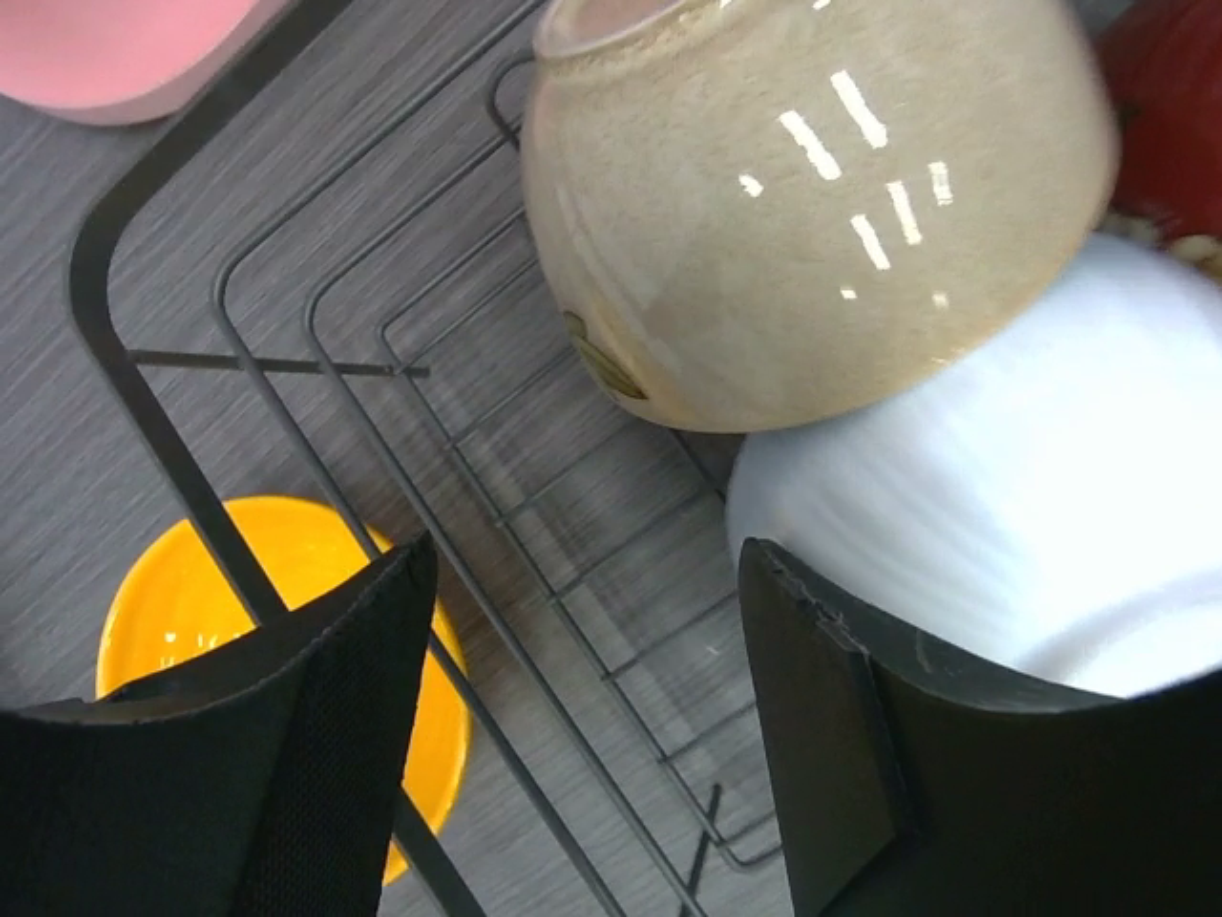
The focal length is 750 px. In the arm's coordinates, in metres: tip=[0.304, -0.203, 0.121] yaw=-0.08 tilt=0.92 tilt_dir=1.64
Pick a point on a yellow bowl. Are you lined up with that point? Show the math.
Yellow bowl: pixel (176, 610)
Spot straight below the gripper: (661, 526)
Gap right in the image ≈ -0.155 m
Gap up in the image ≈ -0.027 m
Image right, in the arm's axes = (cos(yaw), sin(yaw)) = (cos(-0.08), sin(-0.08)) = (0.997, -0.080)
Image up, in the arm's axes = (-sin(yaw), cos(yaw)) = (0.080, 0.997)
Move = gap right * image right + gap up * image up = -0.155 * (0.997, -0.080) + (-0.027) * (0.080, 0.997) = (-0.157, -0.015) m
New position = tip + move = (0.304, -0.203) + (-0.157, -0.015) = (0.147, -0.218) m
Distance to move = sqrt((-0.157)^2 + (-0.015)^2) = 0.158 m
Lined up (within 0.02 m)? 0.158 >= 0.02, so no
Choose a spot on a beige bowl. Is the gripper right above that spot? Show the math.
Beige bowl: pixel (795, 201)
Spot straight below the gripper: (661, 526)
Gap right in the image ≈ 0.038 m
Gap up in the image ≈ 0.057 m
Image right, in the arm's axes = (cos(yaw), sin(yaw)) = (cos(-0.08), sin(-0.08)) = (0.997, -0.080)
Image up, in the arm's axes = (-sin(yaw), cos(yaw)) = (0.080, 0.997)
Move = gap right * image right + gap up * image up = 0.038 * (0.997, -0.080) + 0.057 * (0.080, 0.997) = (0.042, 0.054) m
New position = tip + move = (0.304, -0.203) + (0.042, 0.054) = (0.346, -0.149) m
Distance to move = sqrt(0.042^2 + 0.054^2) = 0.068 m
Lined up (within 0.02 m)? 0.068 >= 0.02, so no
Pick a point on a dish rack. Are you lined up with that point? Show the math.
Dish rack: pixel (566, 554)
Spot straight below the gripper: (661, 526)
Gap right in the image ≈ -0.033 m
Gap up in the image ≈ -0.010 m
Image right, in the arm's axes = (cos(yaw), sin(yaw)) = (cos(-0.08), sin(-0.08)) = (0.997, -0.080)
Image up, in the arm's axes = (-sin(yaw), cos(yaw)) = (0.080, 0.997)
Move = gap right * image right + gap up * image up = -0.033 * (0.997, -0.080) + (-0.010) * (0.080, 0.997) = (-0.034, -0.007) m
New position = tip + move = (0.304, -0.203) + (-0.034, -0.007) = (0.270, -0.210) m
Distance to move = sqrt((-0.034)^2 + (-0.007)^2) = 0.035 m
Lined up (within 0.02 m)? 0.035 >= 0.02, so no
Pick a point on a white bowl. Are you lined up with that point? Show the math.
White bowl: pixel (1024, 505)
Spot straight below the gripper: (661, 526)
Gap right in the image ≈ 0.074 m
Gap up in the image ≈ 0.010 m
Image right, in the arm's axes = (cos(yaw), sin(yaw)) = (cos(-0.08), sin(-0.08)) = (0.997, -0.080)
Image up, in the arm's axes = (-sin(yaw), cos(yaw)) = (0.080, 0.997)
Move = gap right * image right + gap up * image up = 0.074 * (0.997, -0.080) + 0.010 * (0.080, 0.997) = (0.075, 0.004) m
New position = tip + move = (0.304, -0.203) + (0.075, 0.004) = (0.379, -0.199) m
Distance to move = sqrt(0.075^2 + 0.004^2) = 0.075 m
Lined up (within 0.02 m)? 0.075 >= 0.02, so no
